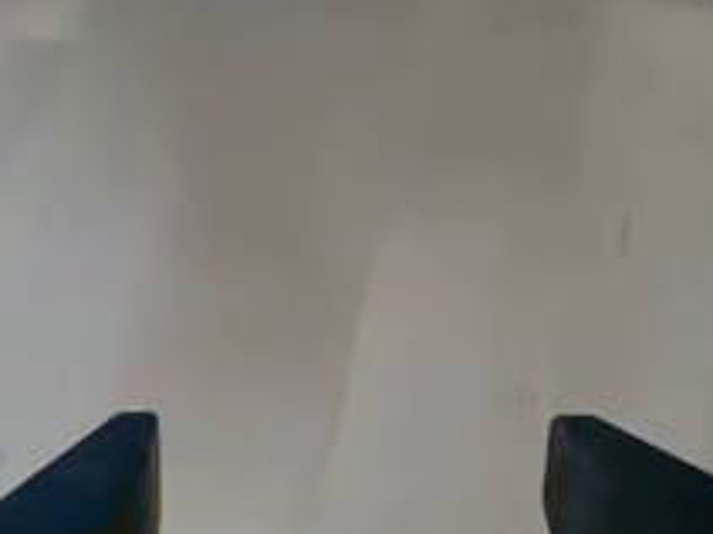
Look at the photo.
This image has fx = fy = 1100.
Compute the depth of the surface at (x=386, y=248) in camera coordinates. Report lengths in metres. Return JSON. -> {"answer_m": 0.255}
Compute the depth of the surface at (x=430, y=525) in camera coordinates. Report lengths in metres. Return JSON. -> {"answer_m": 0.209}
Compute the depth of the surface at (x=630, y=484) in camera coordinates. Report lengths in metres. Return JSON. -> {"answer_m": 0.090}
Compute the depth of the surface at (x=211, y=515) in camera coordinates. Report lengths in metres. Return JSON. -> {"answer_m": 0.205}
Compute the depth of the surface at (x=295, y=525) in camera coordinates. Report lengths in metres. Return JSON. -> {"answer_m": 0.206}
